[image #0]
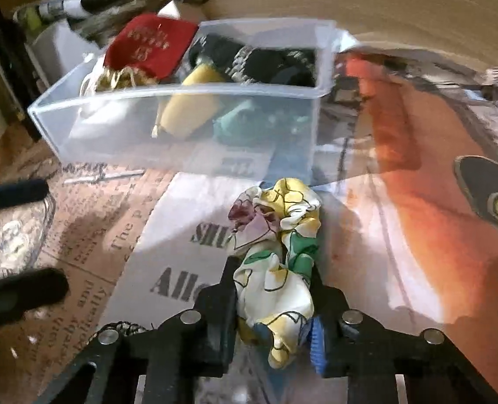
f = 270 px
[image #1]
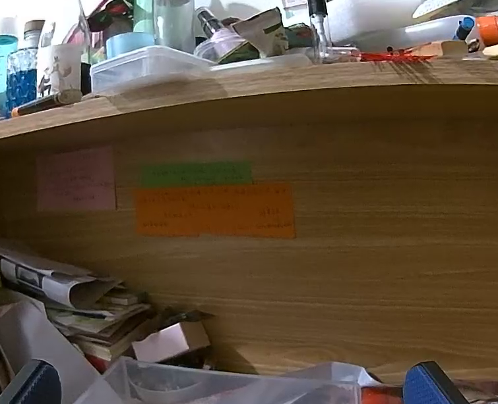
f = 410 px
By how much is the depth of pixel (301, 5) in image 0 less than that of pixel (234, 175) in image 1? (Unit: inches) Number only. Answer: 7.8
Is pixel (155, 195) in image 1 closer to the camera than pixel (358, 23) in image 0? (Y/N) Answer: N.
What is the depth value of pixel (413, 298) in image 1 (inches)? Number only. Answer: 16.9
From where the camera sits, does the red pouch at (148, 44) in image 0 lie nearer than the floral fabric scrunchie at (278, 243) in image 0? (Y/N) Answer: N.
